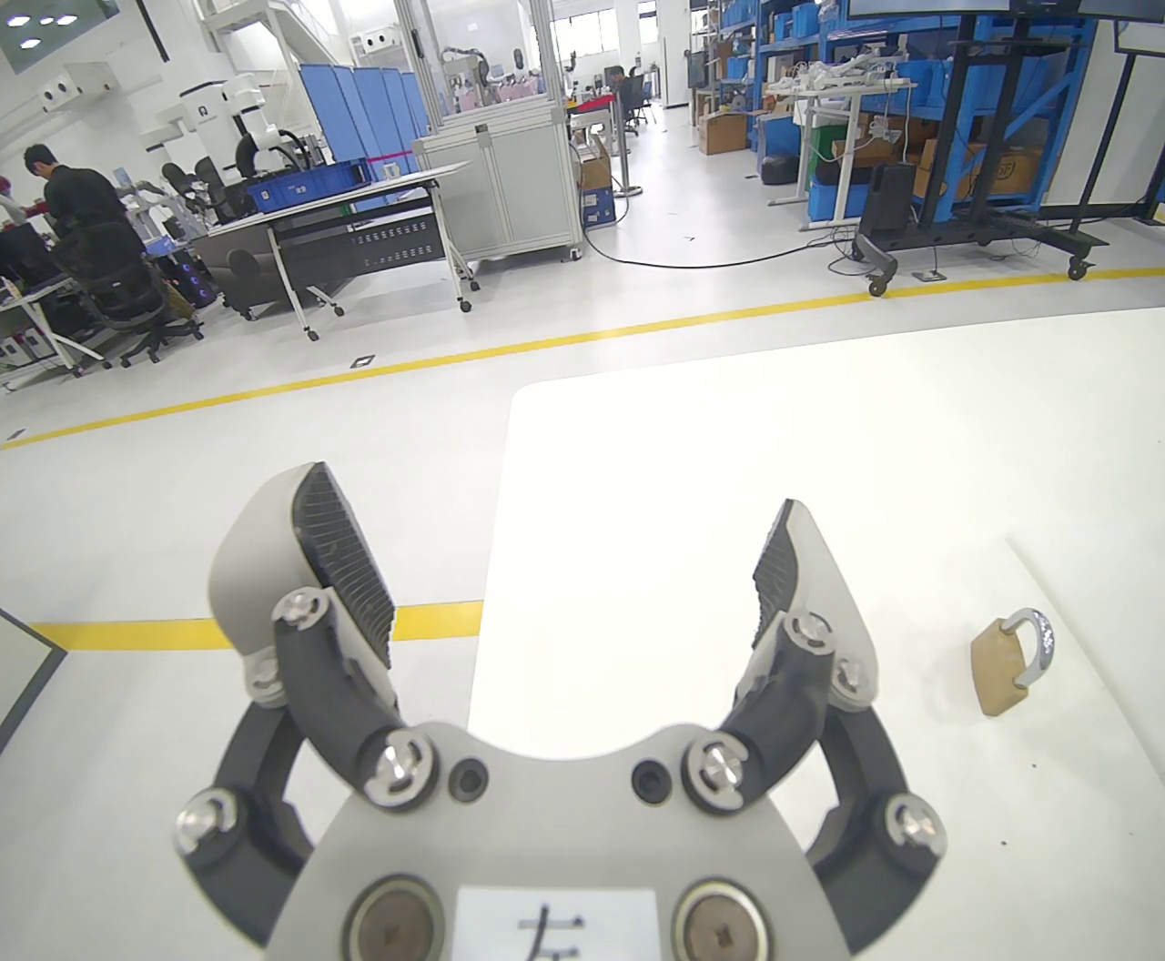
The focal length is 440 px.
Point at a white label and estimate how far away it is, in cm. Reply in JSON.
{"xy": [499, 922], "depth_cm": 4.7}
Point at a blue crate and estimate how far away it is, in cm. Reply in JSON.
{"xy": [280, 191], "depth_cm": 220.1}
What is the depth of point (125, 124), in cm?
336.0
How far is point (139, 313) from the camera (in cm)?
295.6
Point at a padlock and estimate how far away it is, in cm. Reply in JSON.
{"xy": [1001, 675], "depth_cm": 22.0}
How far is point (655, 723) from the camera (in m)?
0.258
